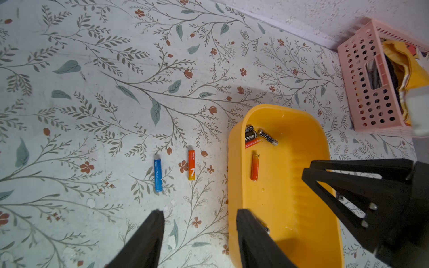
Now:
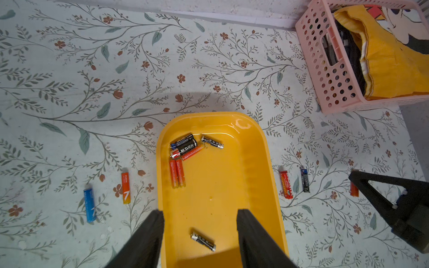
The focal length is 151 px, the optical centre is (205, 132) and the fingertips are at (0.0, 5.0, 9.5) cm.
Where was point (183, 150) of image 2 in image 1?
[246, 139]
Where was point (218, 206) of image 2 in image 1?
[268, 198]
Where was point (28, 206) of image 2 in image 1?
[99, 165]
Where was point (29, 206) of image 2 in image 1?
[100, 165]
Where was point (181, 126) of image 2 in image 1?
[257, 114]
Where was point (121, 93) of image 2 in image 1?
[191, 73]
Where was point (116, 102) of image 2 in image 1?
[186, 81]
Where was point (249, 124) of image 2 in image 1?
[314, 126]
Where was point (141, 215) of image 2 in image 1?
[201, 194]
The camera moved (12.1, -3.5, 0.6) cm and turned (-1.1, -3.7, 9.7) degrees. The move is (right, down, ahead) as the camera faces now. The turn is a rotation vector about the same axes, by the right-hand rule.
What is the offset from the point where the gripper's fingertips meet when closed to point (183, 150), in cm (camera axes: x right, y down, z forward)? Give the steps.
Same point in image 1: (246, 139)
Lens distortion: small
With the camera's turn undone = (246, 139) rotated by (1.1, 3.7, -9.7) degrees = (257, 128)
Disparity in x = 257 - 183 = 74 px
Pixels from centre = 257 - 205 = 52 px
Depth = (focal length * move right - pixels from centre * move ahead) / disparity = (151 * 12.1 - 52 * 0.6) / 74 = (1827.1 - 31.2) / 74 = 1795.9 / 74 = 24.3 cm
Right of the camera ≈ -3.5 cm
Down from the camera ≈ 2.7 cm
From the fingertips = (right, down, depth) - fingertips = (-3.5, 2.7, 24.3) - (0.0, 5.0, 9.5) = (-3.5, -2.3, 14.8) cm
Between the fingers? no
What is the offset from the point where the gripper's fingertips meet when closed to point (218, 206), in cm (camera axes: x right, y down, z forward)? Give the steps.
Same point in image 1: (268, 198)
Lens distortion: small
With the camera's turn undone = (268, 198) rotated by (1.1, 3.7, -9.7) degrees = (290, 184)
Disparity in x = 290 - 218 = 72 px
Pixels from centre = 290 - 205 = 85 px
Depth = (focal length * move right - pixels from centre * move ahead) / disparity = (151 * 12.1 - 85 * 0.6) / 72 = (1827.1 - 51) / 72 = 1776.1 / 72 = 24.7 cm
Right of the camera ≈ 2.2 cm
Down from the camera ≈ 11.4 cm
From the fingertips = (right, down, depth) - fingertips = (2.2, 11.4, 24.7) - (0.0, 5.0, 9.5) = (2.2, 6.4, 15.2) cm
Between the fingers? no
